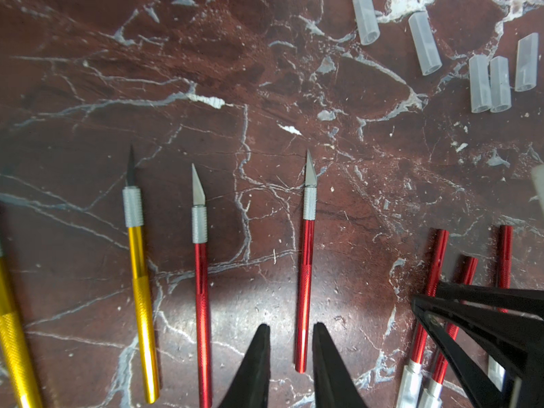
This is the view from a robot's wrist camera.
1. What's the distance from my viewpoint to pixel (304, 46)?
15.1 cm
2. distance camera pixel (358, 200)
15.9 cm
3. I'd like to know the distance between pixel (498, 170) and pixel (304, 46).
18.8 cm
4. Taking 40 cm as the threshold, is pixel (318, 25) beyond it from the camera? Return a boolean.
false
